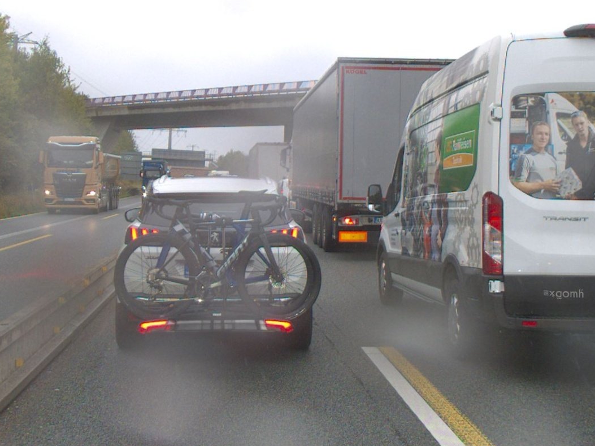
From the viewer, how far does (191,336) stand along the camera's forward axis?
23.2 ft

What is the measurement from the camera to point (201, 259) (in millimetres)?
7428

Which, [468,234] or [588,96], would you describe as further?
[468,234]

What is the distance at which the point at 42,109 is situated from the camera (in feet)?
219

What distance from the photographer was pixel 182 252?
7.54m

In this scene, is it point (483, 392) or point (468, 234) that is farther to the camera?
point (468, 234)

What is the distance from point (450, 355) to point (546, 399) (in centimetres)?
147

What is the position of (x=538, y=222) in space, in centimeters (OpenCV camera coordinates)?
(188, 0, 718)

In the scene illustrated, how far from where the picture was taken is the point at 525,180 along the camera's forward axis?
23.6 feet

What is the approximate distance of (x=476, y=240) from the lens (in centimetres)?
768

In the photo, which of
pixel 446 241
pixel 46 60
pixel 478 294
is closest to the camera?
pixel 478 294

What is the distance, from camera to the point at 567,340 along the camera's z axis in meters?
7.14

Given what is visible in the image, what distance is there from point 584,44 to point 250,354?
351cm

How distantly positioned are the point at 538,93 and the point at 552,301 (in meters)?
1.55

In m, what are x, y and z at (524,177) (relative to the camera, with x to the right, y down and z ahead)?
(1.78, -0.34, 7.22)

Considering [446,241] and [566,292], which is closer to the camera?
[566,292]

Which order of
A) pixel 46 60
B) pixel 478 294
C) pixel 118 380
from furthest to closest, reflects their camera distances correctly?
pixel 46 60
pixel 478 294
pixel 118 380

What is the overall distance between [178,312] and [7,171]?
4442 cm

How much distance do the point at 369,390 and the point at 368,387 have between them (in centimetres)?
11

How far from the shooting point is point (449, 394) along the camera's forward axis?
7132 millimetres

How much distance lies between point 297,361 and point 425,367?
4.08 ft

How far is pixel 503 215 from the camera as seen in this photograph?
7.28 m

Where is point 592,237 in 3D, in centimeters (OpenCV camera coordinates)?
(230, 11, 721)
